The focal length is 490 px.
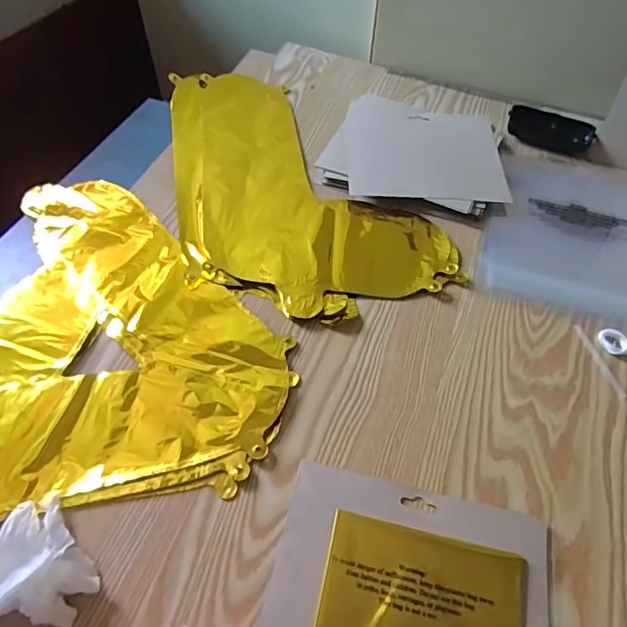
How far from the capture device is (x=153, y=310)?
1.591 feet

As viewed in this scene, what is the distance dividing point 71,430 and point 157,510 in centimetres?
10.4

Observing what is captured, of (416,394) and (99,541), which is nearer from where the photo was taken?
(99,541)

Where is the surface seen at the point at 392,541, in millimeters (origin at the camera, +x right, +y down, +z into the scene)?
(59, 170, 368)

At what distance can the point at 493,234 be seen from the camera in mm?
569

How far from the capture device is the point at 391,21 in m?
0.727

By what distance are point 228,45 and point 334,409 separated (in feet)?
3.106

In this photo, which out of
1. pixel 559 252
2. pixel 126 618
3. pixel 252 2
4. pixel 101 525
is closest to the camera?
pixel 126 618

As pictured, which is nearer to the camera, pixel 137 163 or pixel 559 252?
pixel 559 252

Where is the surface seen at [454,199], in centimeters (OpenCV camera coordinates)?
(16.8, -13.6, 58.2)

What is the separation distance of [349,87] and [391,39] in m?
0.103

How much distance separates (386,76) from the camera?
75.7 cm

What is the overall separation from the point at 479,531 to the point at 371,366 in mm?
160

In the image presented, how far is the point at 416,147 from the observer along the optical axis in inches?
24.99

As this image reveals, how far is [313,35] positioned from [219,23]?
20.6cm

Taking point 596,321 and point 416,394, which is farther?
point 596,321

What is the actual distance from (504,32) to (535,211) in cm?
29.7

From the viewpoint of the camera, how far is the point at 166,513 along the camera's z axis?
1.249 ft

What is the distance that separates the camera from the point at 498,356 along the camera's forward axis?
47.3cm

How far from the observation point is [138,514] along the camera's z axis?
381mm

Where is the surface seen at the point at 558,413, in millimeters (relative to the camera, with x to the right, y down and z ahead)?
(219, 89, 440)

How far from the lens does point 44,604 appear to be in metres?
0.328

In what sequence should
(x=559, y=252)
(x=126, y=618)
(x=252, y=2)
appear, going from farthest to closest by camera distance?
(x=252, y=2) → (x=559, y=252) → (x=126, y=618)
